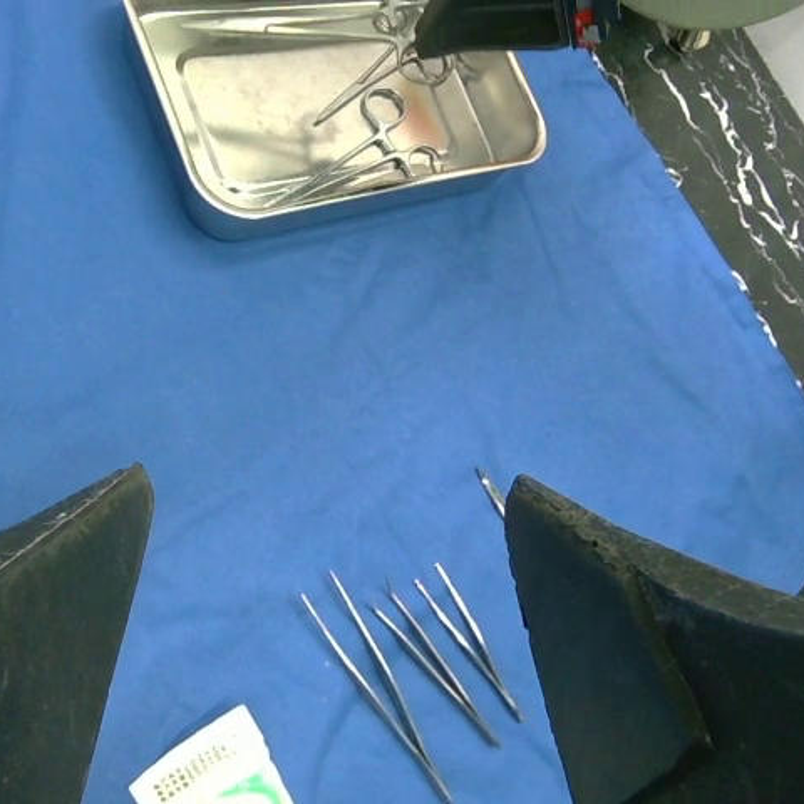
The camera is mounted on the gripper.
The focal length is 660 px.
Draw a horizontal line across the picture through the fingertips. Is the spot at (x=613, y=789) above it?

no

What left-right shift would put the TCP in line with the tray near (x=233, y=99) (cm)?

left: 5.8

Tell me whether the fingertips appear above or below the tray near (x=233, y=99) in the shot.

below

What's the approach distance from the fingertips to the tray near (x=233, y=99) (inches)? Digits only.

11.9

